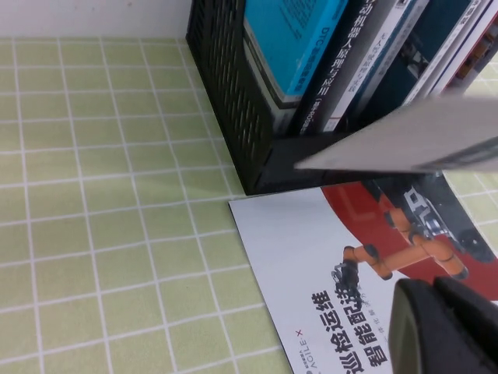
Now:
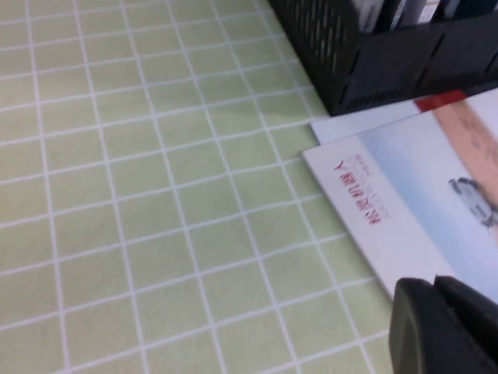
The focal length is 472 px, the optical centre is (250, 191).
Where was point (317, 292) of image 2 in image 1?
[212, 364]
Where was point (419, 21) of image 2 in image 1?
[324, 130]
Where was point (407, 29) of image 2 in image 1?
[313, 135]
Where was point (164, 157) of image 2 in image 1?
[86, 222]
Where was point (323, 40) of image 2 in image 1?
[245, 129]
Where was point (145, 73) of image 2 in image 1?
[78, 136]
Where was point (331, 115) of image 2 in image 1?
[247, 194]
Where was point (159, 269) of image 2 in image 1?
[66, 333]
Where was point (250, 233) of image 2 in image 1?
[159, 303]
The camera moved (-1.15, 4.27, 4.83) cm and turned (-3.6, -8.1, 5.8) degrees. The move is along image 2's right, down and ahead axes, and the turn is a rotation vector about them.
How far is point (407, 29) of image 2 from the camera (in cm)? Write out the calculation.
Same point in image 1: (313, 135)
Lens distortion: small
Without the rotation = (313, 135) rotated by (3.6, 8.1, -5.8) degrees = (376, 93)
Shift in y = 93 - 29 = 64 px
Pixels from centre = 93 - 191 = -98 px
Depth = (focal length * move down - pixels from centre * move ahead) / shift = (472 * 4.27 - (-98) * 4.83) / 64 = (2015.44 - (-473.34)) / 64 = 2488.78 / 64 = 38.9 cm
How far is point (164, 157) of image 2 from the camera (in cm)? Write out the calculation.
Same point in image 1: (86, 222)
Lens distortion: small
Without the rotation = (86, 222) rotated by (3.6, 8.1, -5.8) degrees = (160, 204)
Shift in y = 204 - 157 = 47 px
Pixels from centre = 204 - 191 = 13 px
Depth = (focal length * move down - pixels from centre * move ahead) / shift = (472 * 4.27 - 13 * 4.83) / 47 = (2015.44 - 62.79) / 47 = 1952.65 / 47 = 41.5 cm
